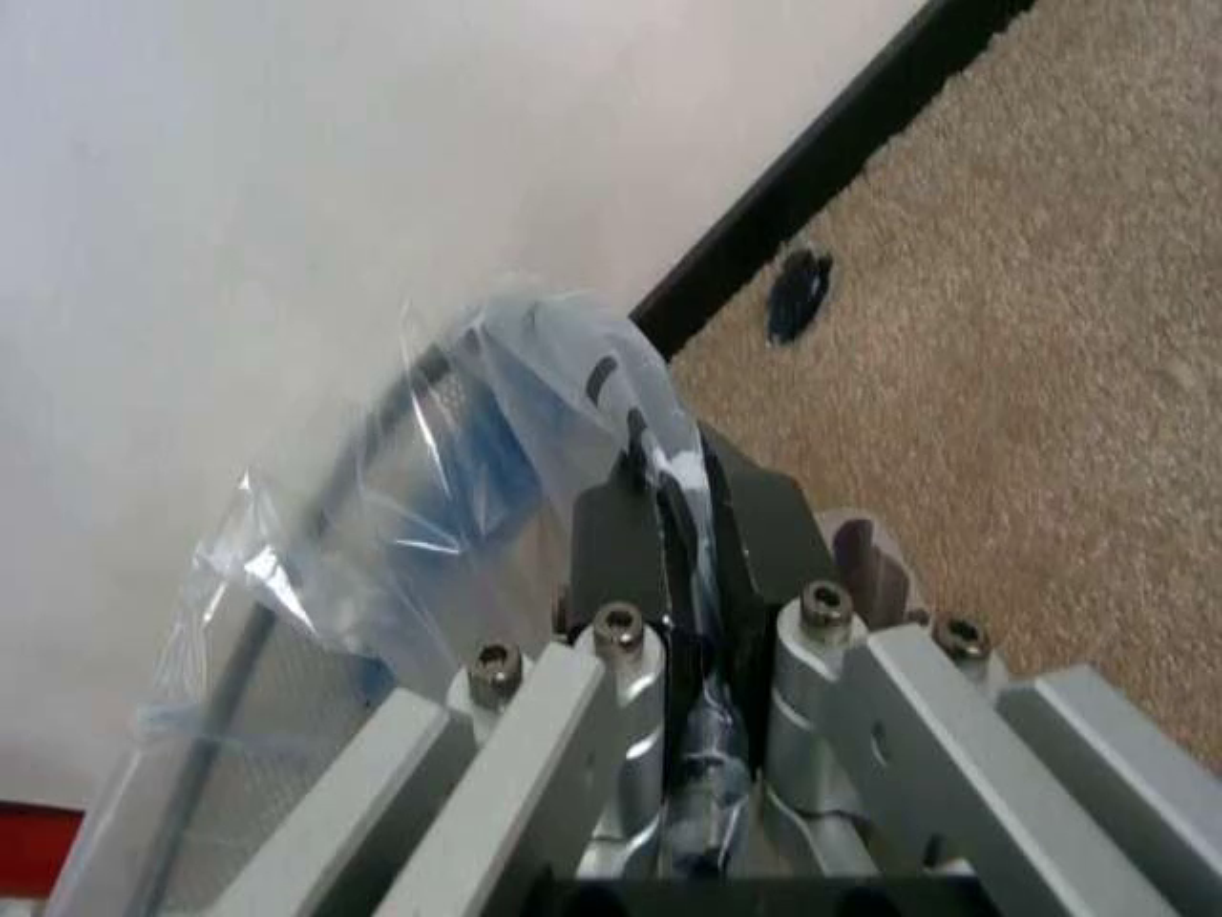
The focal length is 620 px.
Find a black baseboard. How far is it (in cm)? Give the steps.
Position in the image: (802, 191)
Endpoints: (803, 132), (851, 181)
Size in pixels = √((851 − 803)² + (181 − 132)²) = 69 px
Real size ≈ 4.7 cm
Depth = focal length × real size / size in pixels = 620 × 4.7 / 69 = 42.2 cm
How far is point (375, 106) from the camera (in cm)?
36.4
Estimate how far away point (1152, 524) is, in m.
0.287
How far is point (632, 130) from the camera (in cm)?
40.6
